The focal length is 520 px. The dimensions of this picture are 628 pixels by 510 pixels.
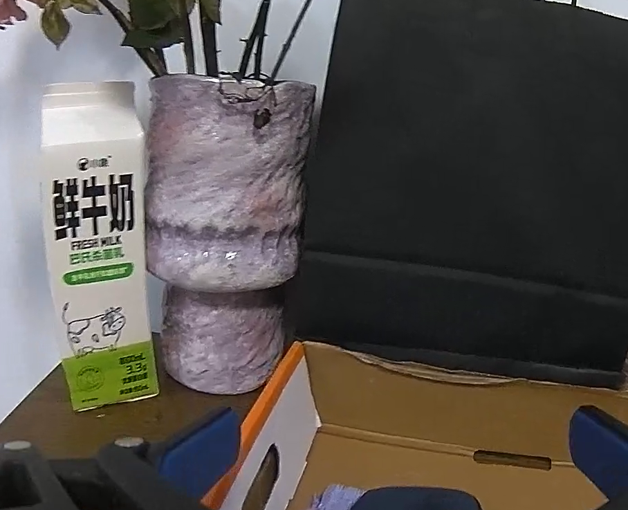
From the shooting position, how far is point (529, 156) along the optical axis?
0.32m

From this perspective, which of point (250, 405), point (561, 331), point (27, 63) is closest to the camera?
point (561, 331)

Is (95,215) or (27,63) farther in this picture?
(27,63)

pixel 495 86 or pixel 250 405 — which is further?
pixel 250 405

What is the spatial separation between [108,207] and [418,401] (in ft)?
0.81

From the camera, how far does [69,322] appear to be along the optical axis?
0.33 m

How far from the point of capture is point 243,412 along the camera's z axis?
376mm

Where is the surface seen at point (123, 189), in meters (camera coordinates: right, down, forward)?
(-0.130, -0.044, 0.330)

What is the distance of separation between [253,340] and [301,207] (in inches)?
4.27

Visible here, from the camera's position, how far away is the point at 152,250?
36.0 centimetres

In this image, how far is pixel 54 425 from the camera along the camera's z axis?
13.20 inches

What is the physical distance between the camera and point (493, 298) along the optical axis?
0.34 meters

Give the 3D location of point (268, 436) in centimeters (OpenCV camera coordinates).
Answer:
(-2.7, 9.8, 26.9)

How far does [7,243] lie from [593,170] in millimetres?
584

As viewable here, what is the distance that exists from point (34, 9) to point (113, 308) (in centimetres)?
35.1

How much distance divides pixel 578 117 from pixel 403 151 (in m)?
0.12

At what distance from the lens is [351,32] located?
0.32 m

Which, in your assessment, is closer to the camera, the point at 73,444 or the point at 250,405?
the point at 73,444

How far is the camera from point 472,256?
0.34 meters

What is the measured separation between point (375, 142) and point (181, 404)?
0.24 metres

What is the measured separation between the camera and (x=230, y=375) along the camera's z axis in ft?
1.29

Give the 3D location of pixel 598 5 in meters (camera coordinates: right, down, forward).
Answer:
(0.243, -0.230, 0.371)

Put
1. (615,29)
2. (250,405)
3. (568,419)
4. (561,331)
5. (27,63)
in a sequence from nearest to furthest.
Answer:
(615,29) < (568,419) < (561,331) < (250,405) < (27,63)
